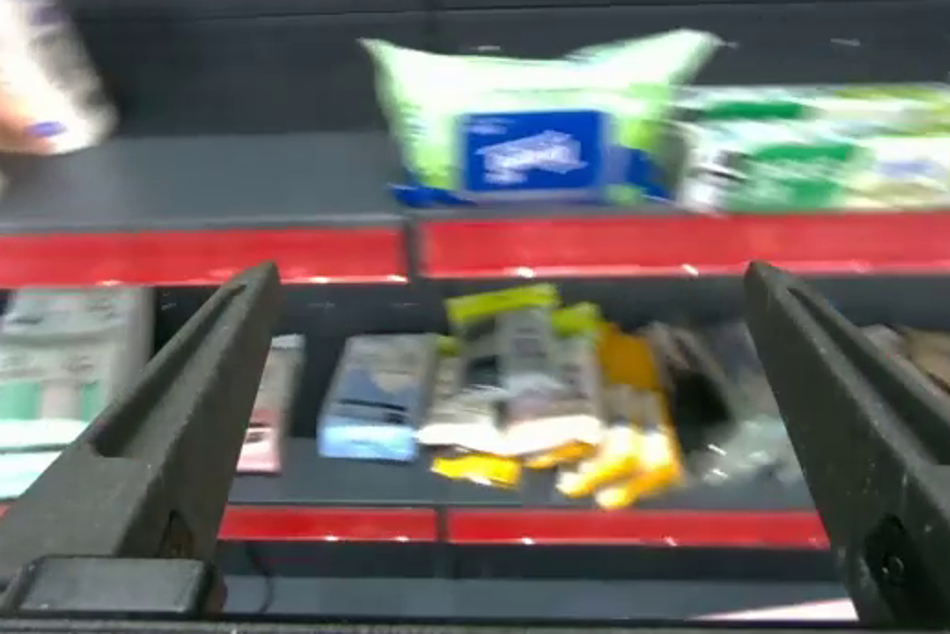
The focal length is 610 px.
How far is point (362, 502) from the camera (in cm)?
73.2
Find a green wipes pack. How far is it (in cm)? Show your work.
Pixel: (519, 129)
Opposite edges: (540, 60), (545, 200)
Apparent size = √((545 - 540)² + (200 - 60)²) = 140 px
True size ≈ 8.8 cm
Distance from the camera = focal length · true size / apparent size = 610 · 8.8 / 140 = 38.3 cm
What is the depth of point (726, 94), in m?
0.436
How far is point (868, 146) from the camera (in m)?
0.383
